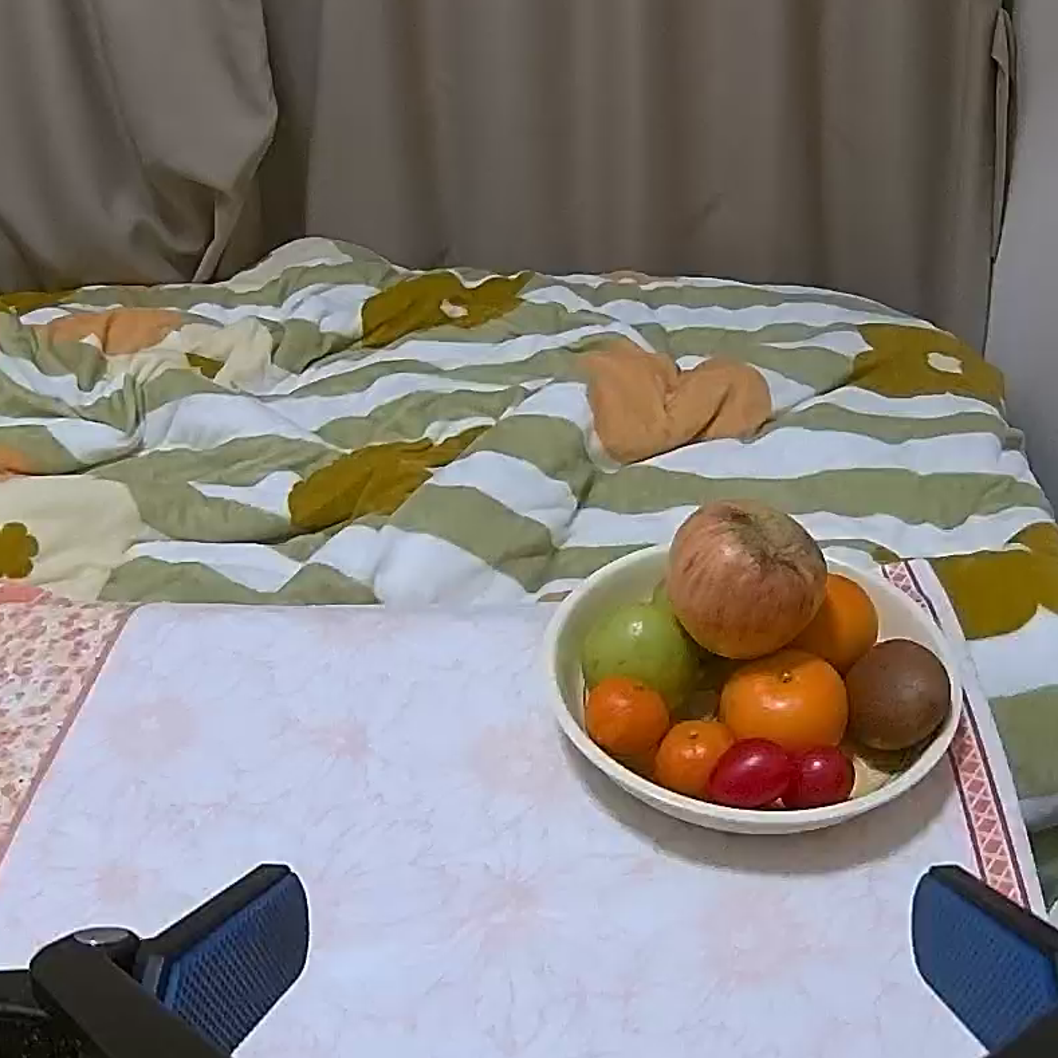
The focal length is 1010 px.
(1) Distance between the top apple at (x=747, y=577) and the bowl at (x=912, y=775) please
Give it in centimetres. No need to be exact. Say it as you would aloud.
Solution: eleven centimetres
